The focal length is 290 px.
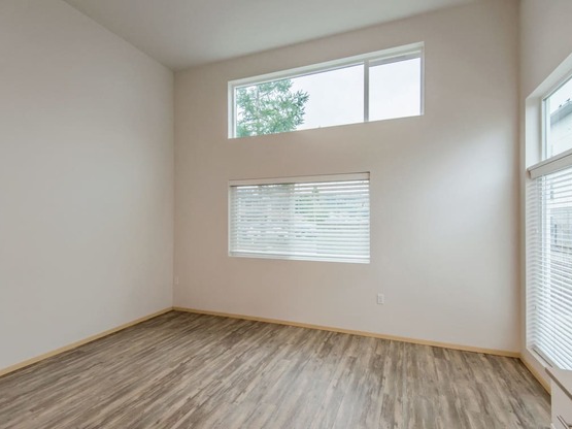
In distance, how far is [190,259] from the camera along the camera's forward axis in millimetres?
4430

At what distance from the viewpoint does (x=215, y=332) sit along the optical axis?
355 cm

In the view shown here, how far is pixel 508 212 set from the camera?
295 centimetres

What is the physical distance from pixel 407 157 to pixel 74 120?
3.68 metres

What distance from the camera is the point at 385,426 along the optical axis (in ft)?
6.26

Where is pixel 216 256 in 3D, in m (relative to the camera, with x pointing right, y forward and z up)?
(-1.01, 4.25, -0.61)

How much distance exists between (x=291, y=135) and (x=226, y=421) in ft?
10.1

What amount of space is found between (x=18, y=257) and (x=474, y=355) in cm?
448

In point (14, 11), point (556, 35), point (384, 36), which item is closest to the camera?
point (556, 35)

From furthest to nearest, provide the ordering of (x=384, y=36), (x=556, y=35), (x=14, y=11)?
(x=384, y=36), (x=14, y=11), (x=556, y=35)

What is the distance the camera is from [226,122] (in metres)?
4.20

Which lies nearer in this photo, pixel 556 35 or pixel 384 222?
pixel 556 35

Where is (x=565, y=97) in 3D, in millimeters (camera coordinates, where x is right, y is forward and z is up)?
(2250, 2360, 941)

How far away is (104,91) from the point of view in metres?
3.49

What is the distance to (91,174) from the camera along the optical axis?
333 cm

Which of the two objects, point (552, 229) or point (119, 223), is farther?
point (119, 223)

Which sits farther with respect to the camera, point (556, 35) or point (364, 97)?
point (364, 97)

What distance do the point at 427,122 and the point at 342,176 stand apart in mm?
1079

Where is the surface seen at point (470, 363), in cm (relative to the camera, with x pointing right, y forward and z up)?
(174, 276, -141)

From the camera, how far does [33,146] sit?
278cm

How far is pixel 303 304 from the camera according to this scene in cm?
374

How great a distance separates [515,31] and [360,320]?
343 centimetres

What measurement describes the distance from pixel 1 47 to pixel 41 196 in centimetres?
132
